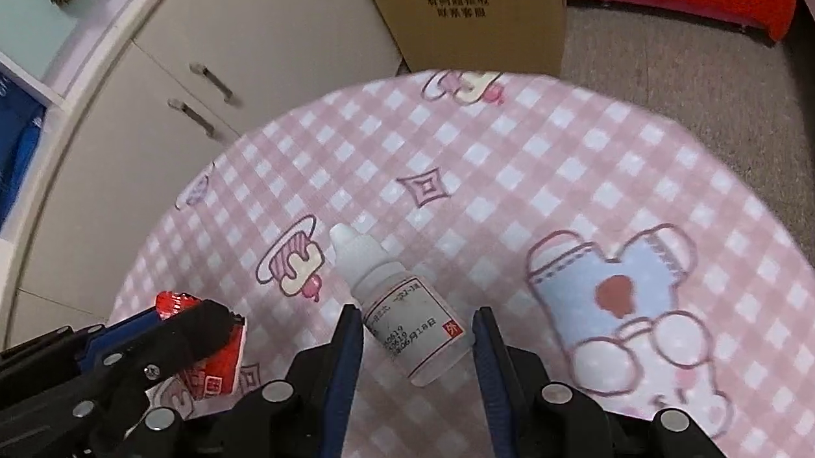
If someone who confuses left with right were asked to point at the object on the right here, which would they point at, the small white dropper bottle at pixel column 400, row 312 or the wrapper at pixel column 217, row 367?
A) the wrapper
B) the small white dropper bottle
A

Suppose a robot labels objects in order along a horizontal pass, and the wrapper at pixel column 217, row 367 gets an earlier label than the small white dropper bottle at pixel column 400, row 312. Did it start at the left or right?
A) right
B) left
B

